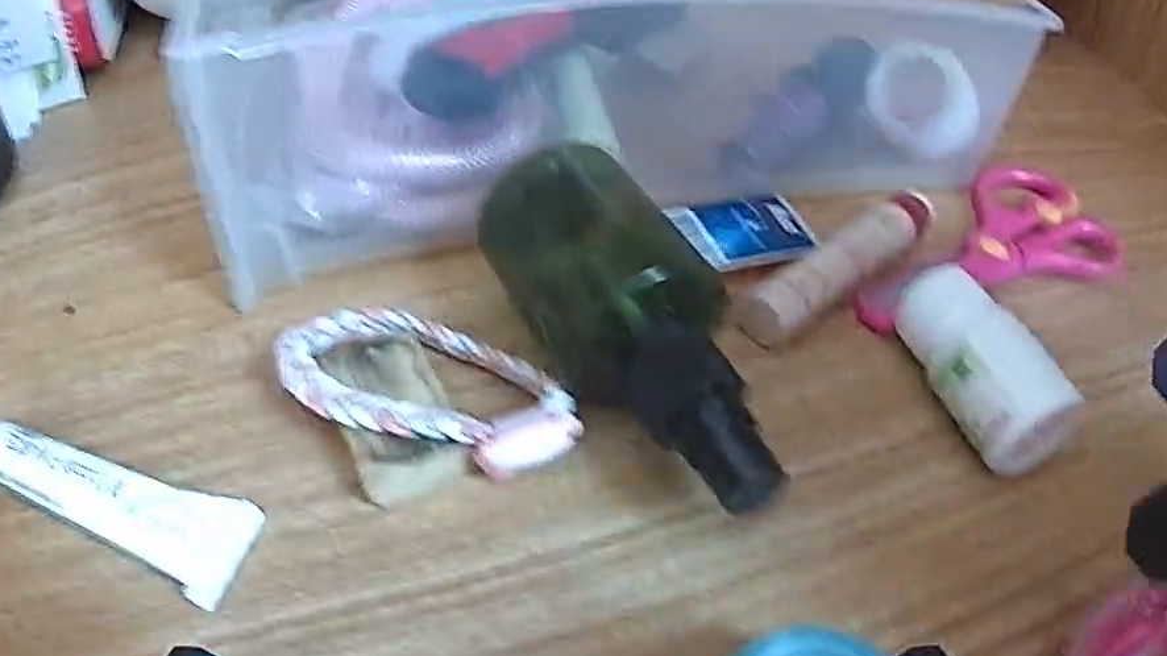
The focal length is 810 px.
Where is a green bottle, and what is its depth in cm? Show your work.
Pixel: (598, 270)
Endpoints: (574, 392), (713, 270)
Span in pixels = sqrt((713 - 574)**2 + (392 - 270)**2) = 185 px
Actual span ~ 3.9 cm
Depth = focal length * actual span / span in pixels = 810 * 3.9 / 185 = 17.1 cm
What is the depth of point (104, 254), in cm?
21.7
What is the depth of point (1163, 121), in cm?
32.8
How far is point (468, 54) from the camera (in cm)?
16.9
